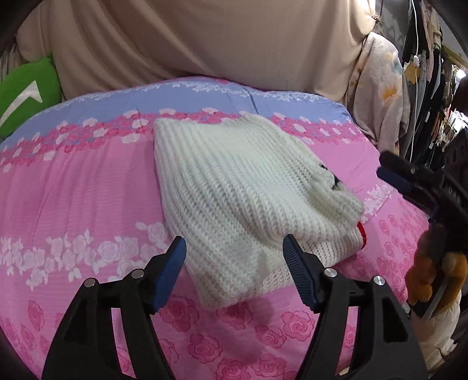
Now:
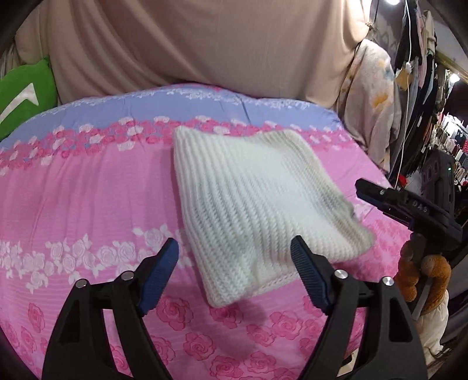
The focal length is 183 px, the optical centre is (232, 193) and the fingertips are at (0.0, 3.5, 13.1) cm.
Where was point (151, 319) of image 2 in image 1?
[155, 320]
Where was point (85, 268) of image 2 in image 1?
[86, 264]
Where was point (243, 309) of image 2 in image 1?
[252, 309]
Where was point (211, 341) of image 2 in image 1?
[218, 343]
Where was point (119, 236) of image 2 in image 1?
[122, 231]
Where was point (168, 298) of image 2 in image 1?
[173, 296]
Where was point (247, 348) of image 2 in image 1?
[255, 350]
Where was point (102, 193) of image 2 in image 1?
[105, 186]
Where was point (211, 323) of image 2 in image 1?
[217, 323]
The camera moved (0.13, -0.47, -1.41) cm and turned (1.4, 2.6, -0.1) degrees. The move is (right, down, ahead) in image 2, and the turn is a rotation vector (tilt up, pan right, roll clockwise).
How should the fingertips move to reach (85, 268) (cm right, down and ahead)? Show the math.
Same point in image 1: (86, 264)
Lens distortion: too large to triangulate
Depth by eye ≈ 15.0 cm
Right of the camera ≈ -17.6 cm
Down from the camera ≈ 9.0 cm
Offset = (right, down, depth) − fingertips = (-17.6, 9.0, 15.0) − (0.0, 3.5, 13.1) = (-17.6, 5.5, 1.9) cm
Is that point where the fingertips would close? no
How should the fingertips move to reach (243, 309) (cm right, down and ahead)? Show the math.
Same point in image 1: (252, 309)
Lens distortion: too large to triangulate
Depth by eye ≈ 17.6 cm
Right of the camera ≈ 1.2 cm
Down from the camera ≈ 13.1 cm
Offset = (right, down, depth) − fingertips = (1.2, 13.1, 17.6) − (0.0, 3.5, 13.1) = (1.2, 9.6, 4.5) cm
Is that point where the fingertips would close? no
